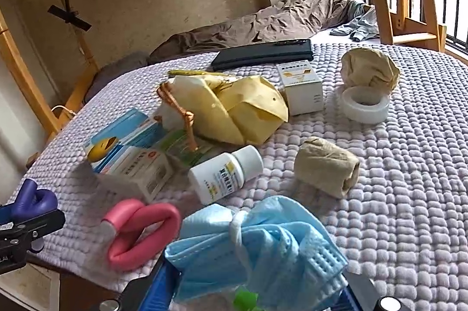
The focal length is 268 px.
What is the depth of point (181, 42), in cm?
162.1
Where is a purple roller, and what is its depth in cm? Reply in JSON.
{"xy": [32, 199], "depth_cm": 19.6}
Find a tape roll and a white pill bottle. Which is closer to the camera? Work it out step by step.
Tape roll: at (365, 105), depth: about 23.7 cm
White pill bottle: at (224, 175), depth: about 19.3 cm
Depths: 19.3 < 23.7
Closer: white pill bottle
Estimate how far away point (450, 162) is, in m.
0.182
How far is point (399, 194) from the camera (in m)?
0.177
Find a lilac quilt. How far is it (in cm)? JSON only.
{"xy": [437, 201], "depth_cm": 16.5}
